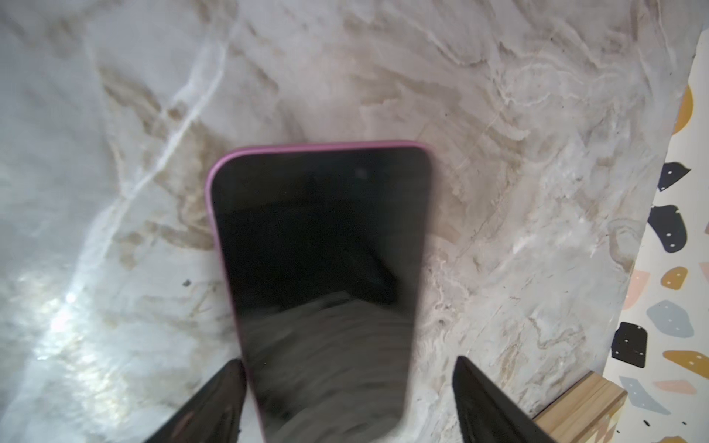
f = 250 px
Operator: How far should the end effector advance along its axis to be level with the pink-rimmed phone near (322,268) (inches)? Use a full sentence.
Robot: The approach-axis offset between the TCP and the pink-rimmed phone near (322,268) is 0.8in.
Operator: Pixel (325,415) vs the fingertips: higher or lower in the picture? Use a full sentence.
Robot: Pixel (325,415) is lower in the picture.
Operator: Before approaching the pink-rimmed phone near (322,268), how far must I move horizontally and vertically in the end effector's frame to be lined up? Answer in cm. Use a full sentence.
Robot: It's 1.1cm to the left and 3.0cm up in the gripper's frame.
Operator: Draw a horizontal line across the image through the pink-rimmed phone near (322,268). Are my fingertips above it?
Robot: No.
